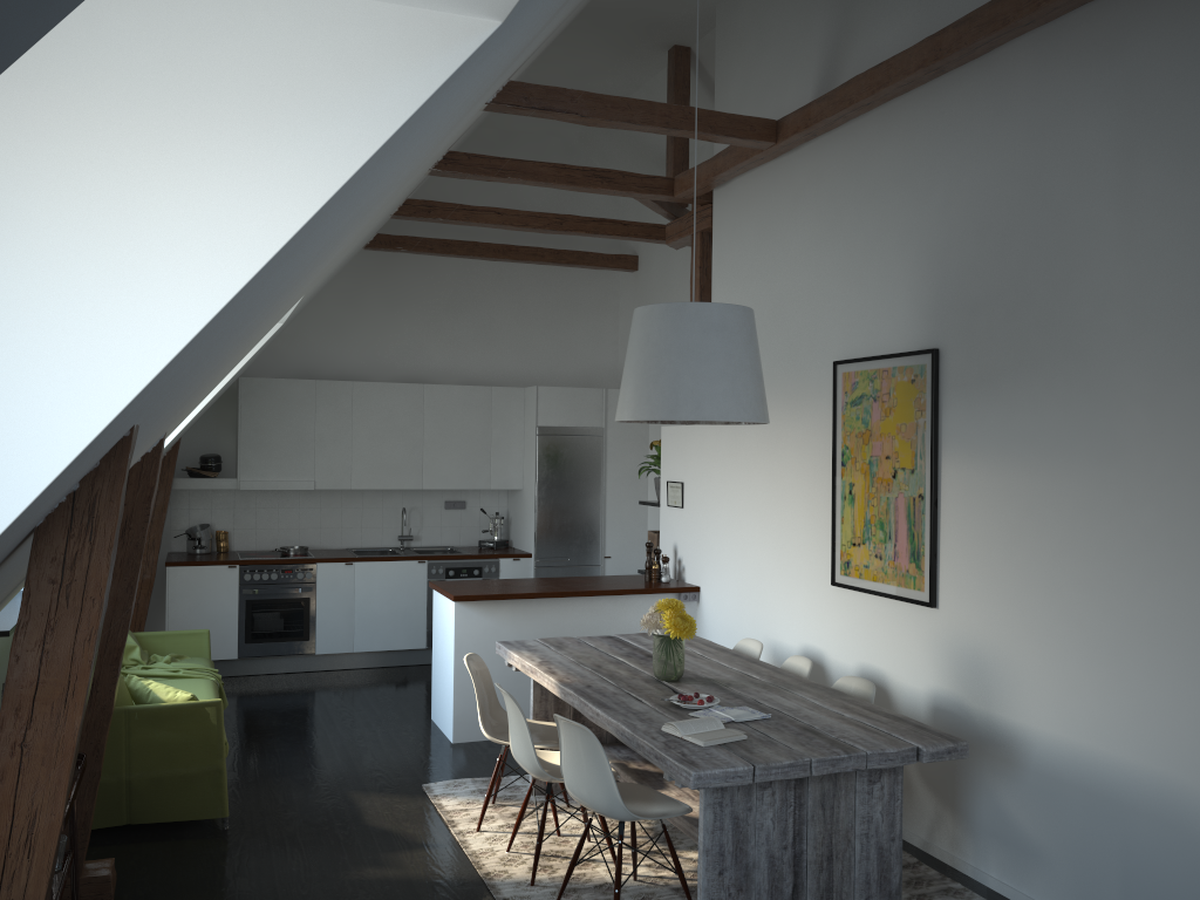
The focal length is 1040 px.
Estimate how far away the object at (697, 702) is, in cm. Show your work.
Opposite edges: (671, 703), (719, 699)
True size ~ 19.6 cm
Size in pixels = sqrt((719 - 671)**2 + (703 - 699)**2) = 48 px
Distance = focal length * true size / size in pixels = 1040 * 19.6 / 48 = 424.7 cm
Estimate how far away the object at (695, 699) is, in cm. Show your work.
Opposite edges: (671, 701), (717, 698)
True size ~ 19.2 cm
Size in pixels = sqrt((717 - 671)**2 + (701 - 698)**2) = 46 px
Distance = focal length * true size / size in pixels = 1040 * 19.2 / 46 = 434.1 cm
